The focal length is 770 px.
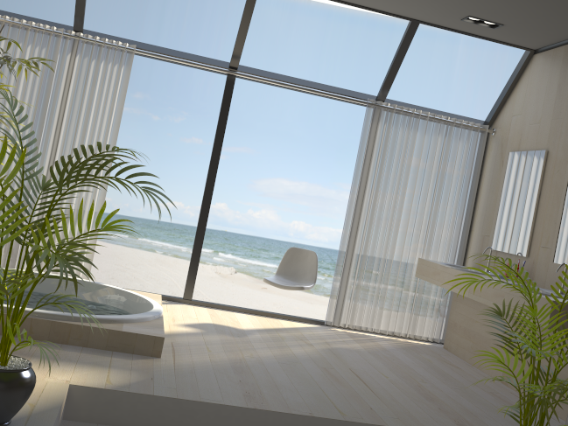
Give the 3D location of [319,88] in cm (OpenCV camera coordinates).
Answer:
(32, -112, 695)

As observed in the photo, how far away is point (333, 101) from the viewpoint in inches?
677

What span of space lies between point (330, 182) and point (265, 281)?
11.0m

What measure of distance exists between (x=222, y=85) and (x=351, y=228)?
34.9 feet

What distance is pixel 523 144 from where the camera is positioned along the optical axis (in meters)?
6.52

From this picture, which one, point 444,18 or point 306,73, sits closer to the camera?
point 444,18

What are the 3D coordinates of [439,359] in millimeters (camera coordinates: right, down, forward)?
(1295, 1220, 6422)

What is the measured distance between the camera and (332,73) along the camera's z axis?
17.2 metres

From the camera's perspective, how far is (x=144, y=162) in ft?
55.1

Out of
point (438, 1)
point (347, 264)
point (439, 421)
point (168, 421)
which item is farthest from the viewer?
point (347, 264)

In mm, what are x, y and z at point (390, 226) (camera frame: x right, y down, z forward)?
(973, 119, 7022)

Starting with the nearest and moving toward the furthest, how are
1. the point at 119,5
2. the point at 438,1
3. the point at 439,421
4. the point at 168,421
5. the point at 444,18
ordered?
the point at 168,421 → the point at 439,421 → the point at 438,1 → the point at 444,18 → the point at 119,5

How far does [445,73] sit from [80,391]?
47.8ft

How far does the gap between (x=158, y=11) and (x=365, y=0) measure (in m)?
11.3

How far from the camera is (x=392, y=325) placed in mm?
7076

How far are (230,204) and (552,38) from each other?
1161 cm

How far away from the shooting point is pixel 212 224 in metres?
17.1

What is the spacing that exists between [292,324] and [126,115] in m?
10.8

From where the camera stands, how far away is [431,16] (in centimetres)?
619

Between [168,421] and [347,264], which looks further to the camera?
[347,264]

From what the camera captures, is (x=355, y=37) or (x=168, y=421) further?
(x=355, y=37)

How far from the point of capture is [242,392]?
167 inches

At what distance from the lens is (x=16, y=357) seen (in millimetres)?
3219
